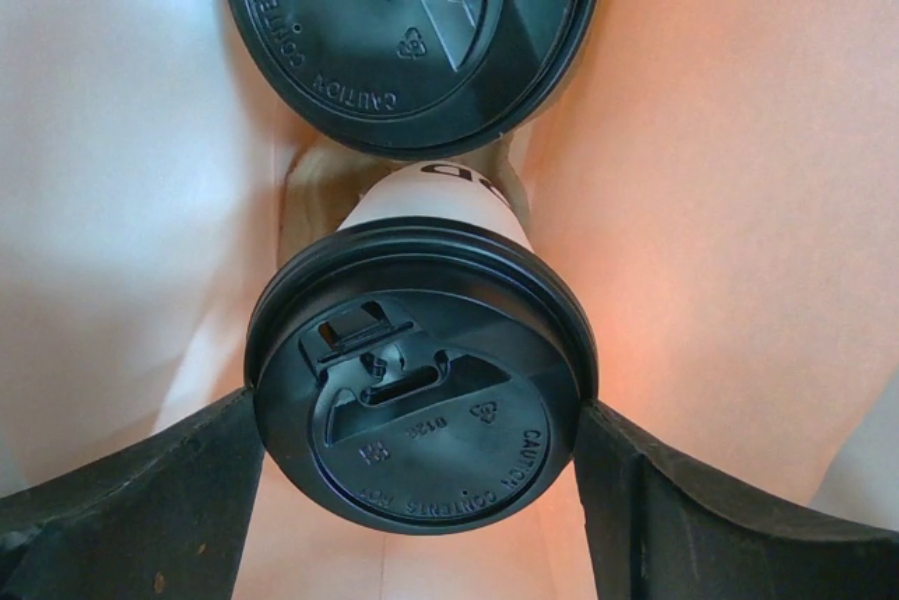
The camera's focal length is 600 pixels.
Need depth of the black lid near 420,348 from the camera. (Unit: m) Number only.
0.131
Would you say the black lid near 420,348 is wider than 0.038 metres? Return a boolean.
true
